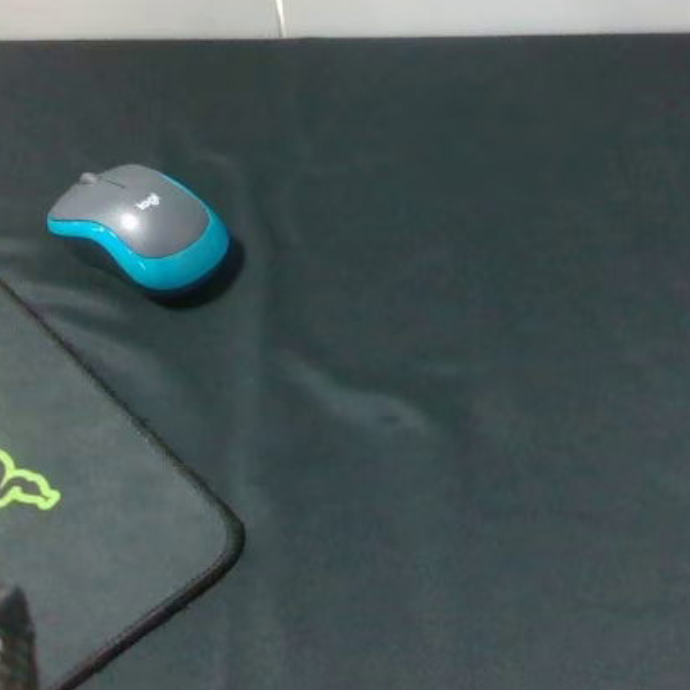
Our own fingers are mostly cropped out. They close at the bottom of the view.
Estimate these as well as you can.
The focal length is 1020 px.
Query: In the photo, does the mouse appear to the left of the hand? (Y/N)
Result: Y
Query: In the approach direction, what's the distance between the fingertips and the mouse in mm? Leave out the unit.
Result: 358
